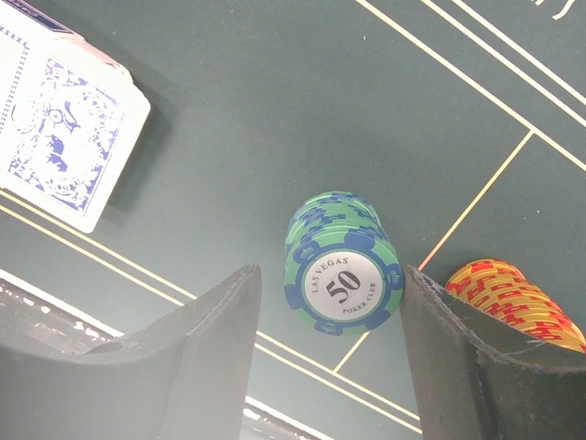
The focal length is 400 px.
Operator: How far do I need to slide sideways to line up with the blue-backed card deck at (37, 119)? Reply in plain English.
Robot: Best guess: 10.9 cm left.
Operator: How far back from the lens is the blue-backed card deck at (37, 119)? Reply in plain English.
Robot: That's 14.8 cm.
